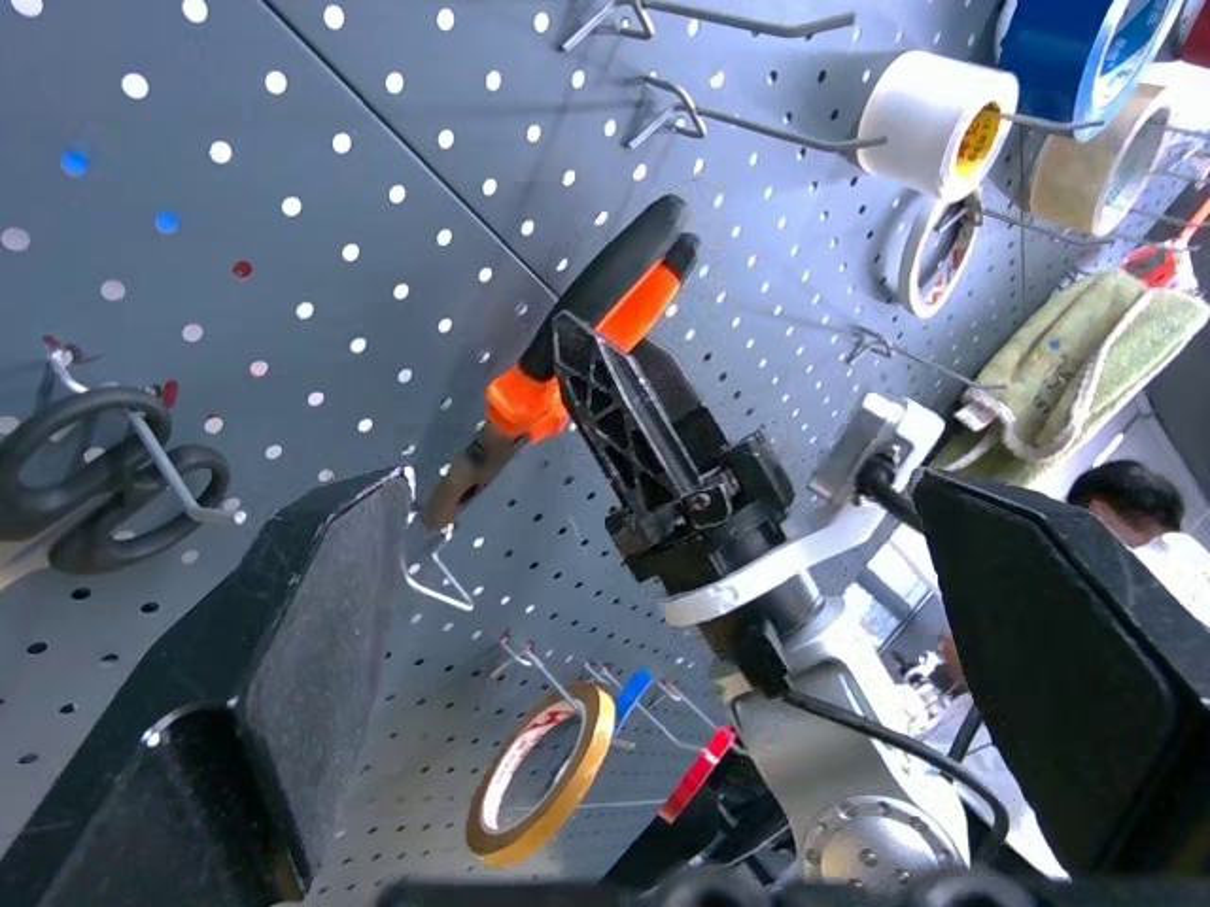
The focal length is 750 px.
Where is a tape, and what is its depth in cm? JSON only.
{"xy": [934, 104], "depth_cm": 33.5}
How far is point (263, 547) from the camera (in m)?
0.076
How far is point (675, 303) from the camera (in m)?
0.351
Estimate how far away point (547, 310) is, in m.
0.301
